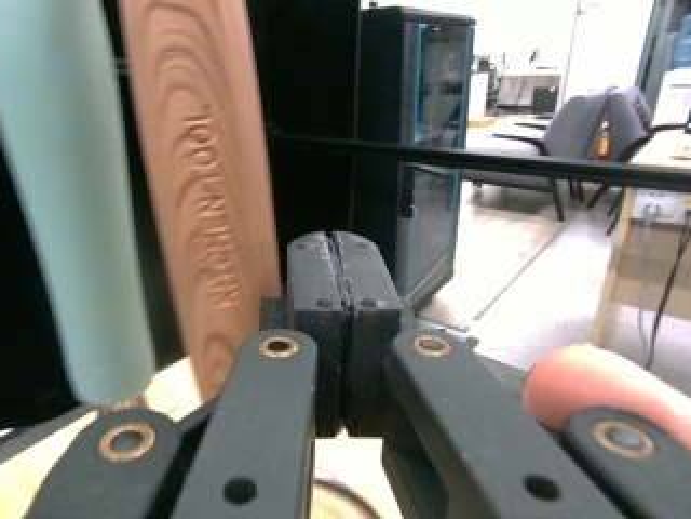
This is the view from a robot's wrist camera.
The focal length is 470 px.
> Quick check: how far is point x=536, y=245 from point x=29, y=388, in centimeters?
Somewhere around 252.1 centimeters.
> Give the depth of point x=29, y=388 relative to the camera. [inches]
It's 45.0 inches away.
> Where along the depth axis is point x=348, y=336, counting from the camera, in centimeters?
Point x=348, y=336 sits about 8.4 centimeters away.
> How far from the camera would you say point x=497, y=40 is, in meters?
I'd say 4.577 meters.
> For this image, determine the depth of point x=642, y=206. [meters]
I'd estimate 1.321 meters.
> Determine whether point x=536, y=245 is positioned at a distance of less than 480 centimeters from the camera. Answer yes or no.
yes
